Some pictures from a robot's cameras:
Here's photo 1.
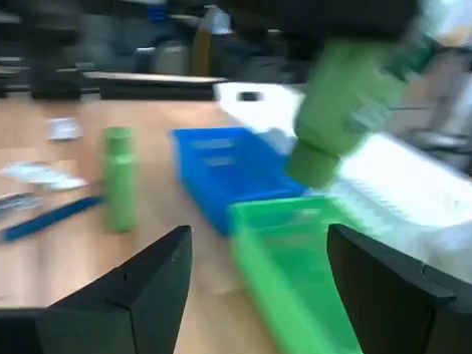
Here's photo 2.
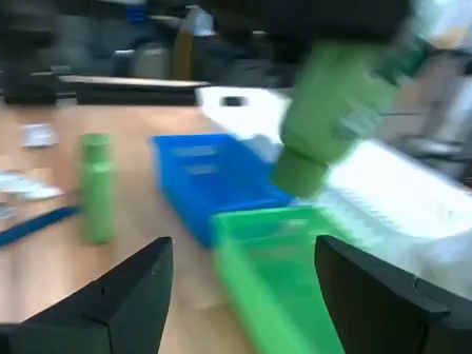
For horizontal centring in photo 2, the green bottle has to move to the right.
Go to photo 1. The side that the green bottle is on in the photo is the left.
